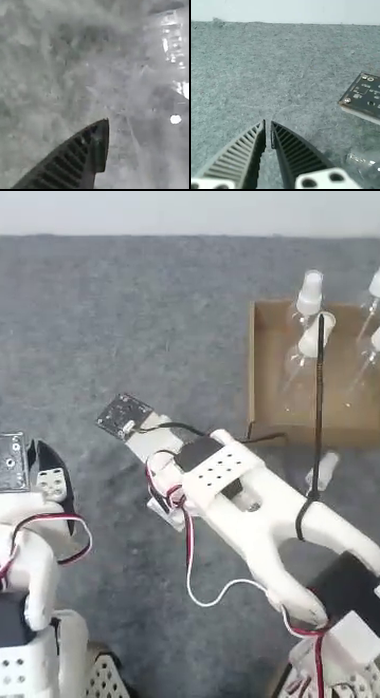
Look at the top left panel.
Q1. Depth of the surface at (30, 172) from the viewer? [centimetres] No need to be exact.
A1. 10 cm

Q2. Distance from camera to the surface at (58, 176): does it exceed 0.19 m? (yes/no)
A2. No

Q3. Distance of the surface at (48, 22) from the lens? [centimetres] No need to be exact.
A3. 13 cm

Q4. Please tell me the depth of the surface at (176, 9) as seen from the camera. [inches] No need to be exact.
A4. 5 in

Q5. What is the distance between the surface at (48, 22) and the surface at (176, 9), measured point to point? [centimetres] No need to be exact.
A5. 5 cm

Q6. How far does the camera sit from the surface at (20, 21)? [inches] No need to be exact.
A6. 5 in

